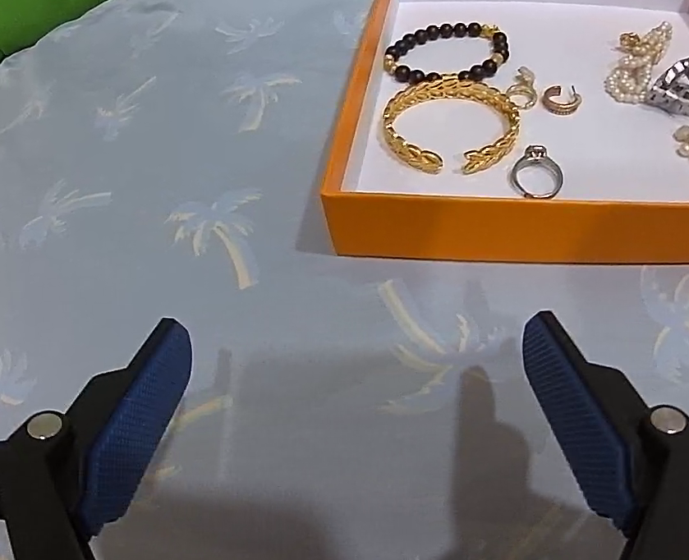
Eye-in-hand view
Range to the surface at (x=167, y=337)?
100 mm
How far is the surface at (x=331, y=432) located from the gold leaf cuff at (x=450, y=124)?
143 mm
depth from camera for the pale blue palm-print cloth at (x=42, y=173)
239 mm
Can the camera see the shallow orange tray right now? (Y/N)
Y
